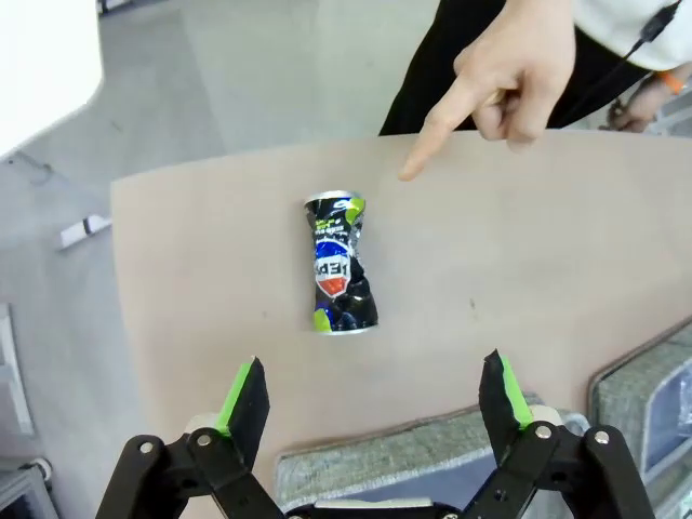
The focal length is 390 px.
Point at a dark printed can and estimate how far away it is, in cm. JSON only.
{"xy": [344, 303], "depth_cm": 29.3}
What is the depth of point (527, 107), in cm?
23.5
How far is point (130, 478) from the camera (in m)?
0.077
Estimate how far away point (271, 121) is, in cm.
123.3
